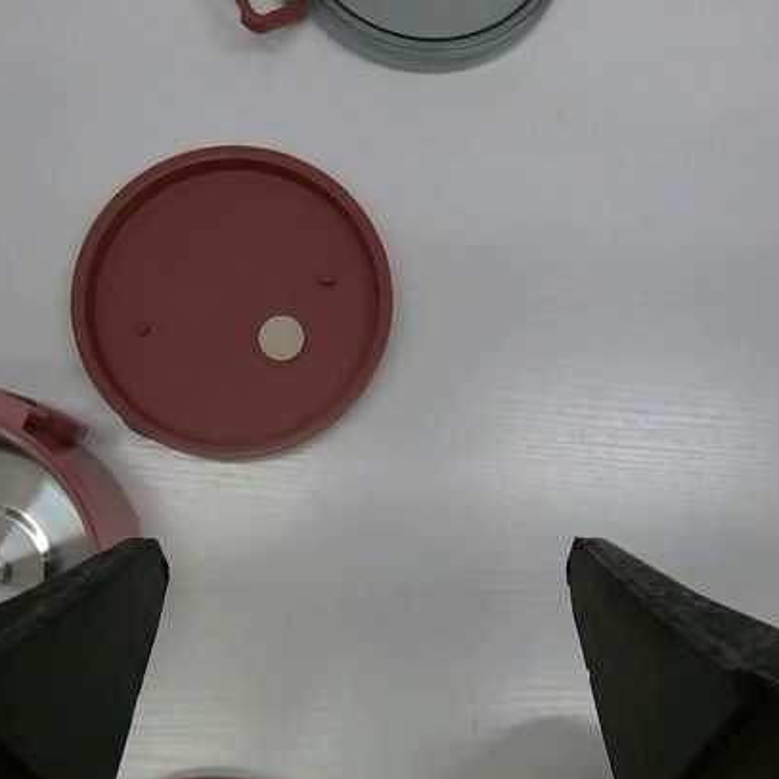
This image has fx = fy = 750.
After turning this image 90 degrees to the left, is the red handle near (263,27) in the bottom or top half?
bottom
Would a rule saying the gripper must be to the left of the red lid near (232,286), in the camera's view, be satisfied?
no
